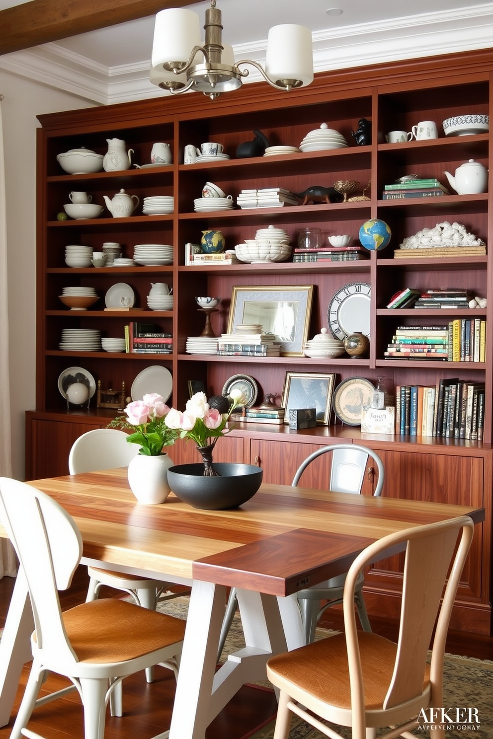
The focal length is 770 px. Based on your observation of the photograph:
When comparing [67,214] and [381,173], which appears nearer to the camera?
[381,173]

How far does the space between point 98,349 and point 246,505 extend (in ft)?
8.73

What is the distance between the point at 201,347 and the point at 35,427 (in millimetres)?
1133

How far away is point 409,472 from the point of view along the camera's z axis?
11.4 ft

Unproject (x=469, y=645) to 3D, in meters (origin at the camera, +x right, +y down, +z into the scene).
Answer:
(0.93, 1.16, 3.21)

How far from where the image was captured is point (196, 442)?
7.86 feet

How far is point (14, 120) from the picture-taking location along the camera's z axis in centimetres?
452

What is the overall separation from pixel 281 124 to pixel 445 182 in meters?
1.00

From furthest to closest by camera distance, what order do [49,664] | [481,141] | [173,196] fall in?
[173,196] > [481,141] > [49,664]

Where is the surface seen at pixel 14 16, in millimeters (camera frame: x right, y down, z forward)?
(-1159, -1762, 3838)

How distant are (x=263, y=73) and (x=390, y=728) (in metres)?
2.05

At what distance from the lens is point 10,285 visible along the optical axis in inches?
179

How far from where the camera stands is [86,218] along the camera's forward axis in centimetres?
471

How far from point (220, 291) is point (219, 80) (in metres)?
2.32

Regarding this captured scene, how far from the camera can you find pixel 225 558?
1747mm

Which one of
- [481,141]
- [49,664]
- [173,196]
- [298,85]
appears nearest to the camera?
[49,664]

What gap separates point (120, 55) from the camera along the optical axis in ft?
14.6

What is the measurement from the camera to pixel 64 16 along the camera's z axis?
366cm

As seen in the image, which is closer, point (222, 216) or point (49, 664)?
point (49, 664)

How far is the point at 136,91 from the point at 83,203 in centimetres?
78

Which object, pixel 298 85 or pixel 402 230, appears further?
pixel 402 230

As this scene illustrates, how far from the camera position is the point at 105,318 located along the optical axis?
16.5 feet

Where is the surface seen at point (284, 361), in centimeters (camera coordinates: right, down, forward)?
(20, -4, 405)
